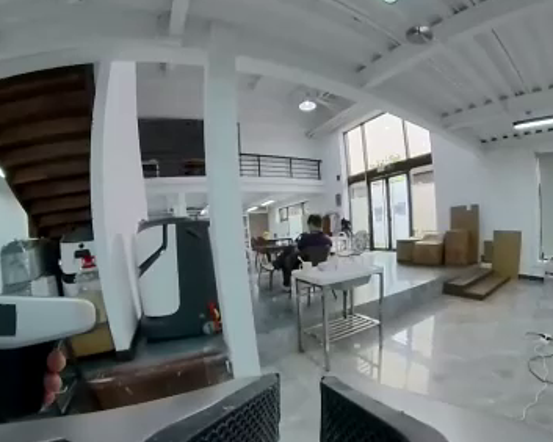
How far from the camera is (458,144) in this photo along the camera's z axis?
11.691 ft

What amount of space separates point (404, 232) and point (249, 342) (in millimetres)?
5292

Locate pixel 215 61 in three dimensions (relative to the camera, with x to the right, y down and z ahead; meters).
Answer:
(-0.481, -1.240, 1.706)

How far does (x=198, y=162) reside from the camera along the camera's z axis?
703.1 centimetres

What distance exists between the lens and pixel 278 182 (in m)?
7.187

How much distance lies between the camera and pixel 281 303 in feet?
8.742

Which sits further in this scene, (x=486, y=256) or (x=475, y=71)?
(x=486, y=256)

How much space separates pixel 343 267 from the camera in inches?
83.06

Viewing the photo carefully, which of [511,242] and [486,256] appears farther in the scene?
[486,256]

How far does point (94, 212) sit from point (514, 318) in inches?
167.18

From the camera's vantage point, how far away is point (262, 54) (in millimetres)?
1891

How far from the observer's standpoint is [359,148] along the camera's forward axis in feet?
21.850

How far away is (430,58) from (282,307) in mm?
3125

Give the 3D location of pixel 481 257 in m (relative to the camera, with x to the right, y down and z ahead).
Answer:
(4.229, 0.605, 3.833)

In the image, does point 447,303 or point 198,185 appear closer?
point 447,303

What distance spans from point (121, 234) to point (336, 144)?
6.479 meters

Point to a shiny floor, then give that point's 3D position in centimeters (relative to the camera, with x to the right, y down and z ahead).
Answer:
(472, 326), at (213.3, 107.9, 190.0)

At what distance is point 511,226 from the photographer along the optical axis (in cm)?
337.3
